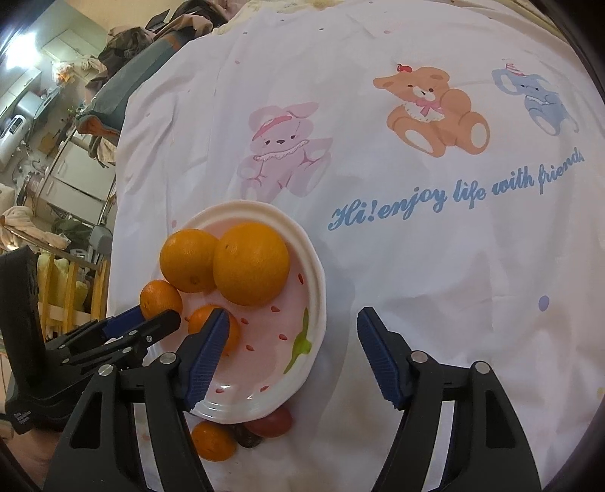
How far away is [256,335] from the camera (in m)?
0.187

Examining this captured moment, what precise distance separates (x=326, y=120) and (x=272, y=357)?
230mm

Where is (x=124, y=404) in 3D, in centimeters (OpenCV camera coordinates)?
(-6.3, 5.6, 5.5)

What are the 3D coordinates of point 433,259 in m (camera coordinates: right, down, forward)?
(0.092, 0.005, 0.135)

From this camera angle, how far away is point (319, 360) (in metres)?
0.150

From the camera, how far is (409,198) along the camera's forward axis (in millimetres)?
154

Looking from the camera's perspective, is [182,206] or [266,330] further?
[182,206]

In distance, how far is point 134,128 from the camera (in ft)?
1.118

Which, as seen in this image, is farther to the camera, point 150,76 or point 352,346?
point 150,76

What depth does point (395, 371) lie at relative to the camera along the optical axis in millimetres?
70

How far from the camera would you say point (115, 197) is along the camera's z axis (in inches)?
71.26

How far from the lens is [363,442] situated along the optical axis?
0.113 meters

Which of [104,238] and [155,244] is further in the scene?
[104,238]

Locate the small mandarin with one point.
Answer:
[200,322]

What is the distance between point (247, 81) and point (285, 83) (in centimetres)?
7.7

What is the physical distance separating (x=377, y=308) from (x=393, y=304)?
11 millimetres

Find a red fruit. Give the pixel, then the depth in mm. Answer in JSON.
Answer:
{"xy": [276, 422], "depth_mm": 138}

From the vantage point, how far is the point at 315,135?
0.214 metres

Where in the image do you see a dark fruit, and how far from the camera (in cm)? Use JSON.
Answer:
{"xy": [248, 439], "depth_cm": 14.4}

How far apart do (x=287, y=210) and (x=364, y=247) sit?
77 mm
